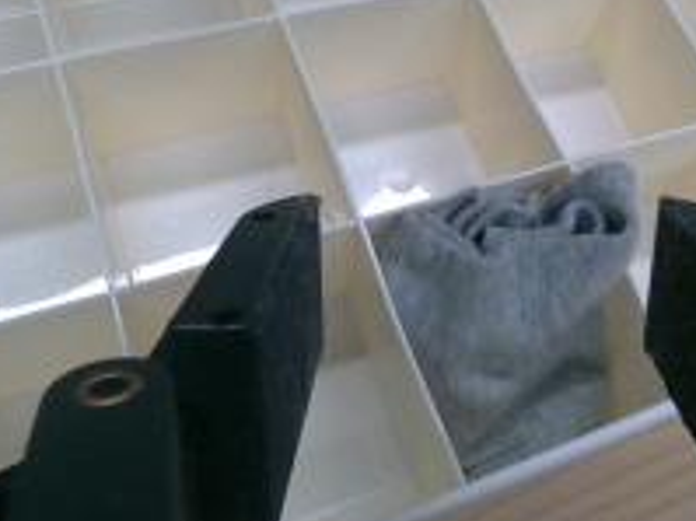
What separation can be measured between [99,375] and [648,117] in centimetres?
21.4

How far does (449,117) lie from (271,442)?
18.5 cm

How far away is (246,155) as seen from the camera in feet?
0.774

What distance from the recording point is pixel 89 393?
7.2cm

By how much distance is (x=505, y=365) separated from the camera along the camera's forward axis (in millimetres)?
173

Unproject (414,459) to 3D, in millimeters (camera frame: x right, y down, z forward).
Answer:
(17, 49, 191)

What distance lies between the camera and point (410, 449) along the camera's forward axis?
0.637 ft

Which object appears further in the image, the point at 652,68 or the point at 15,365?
the point at 652,68

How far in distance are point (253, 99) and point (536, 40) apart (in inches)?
3.91

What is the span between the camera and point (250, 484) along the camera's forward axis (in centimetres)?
8.0

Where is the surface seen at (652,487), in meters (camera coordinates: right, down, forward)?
(0.086, 0.064, 0.211)

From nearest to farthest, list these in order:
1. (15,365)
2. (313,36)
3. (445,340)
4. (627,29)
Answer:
(445,340), (15,365), (313,36), (627,29)

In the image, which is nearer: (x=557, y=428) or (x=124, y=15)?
(x=557, y=428)

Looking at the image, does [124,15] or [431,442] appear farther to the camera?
[124,15]

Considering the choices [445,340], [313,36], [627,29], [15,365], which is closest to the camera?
[445,340]

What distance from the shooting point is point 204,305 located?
0.257 ft

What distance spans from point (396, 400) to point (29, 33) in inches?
6.44

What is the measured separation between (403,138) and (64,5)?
118 mm

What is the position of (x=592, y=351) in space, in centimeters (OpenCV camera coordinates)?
(6.0, 2.2, 18.3)

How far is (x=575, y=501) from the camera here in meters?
0.208

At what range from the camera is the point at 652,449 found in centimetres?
21.5

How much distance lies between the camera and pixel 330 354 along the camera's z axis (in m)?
0.216

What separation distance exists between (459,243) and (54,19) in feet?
0.439
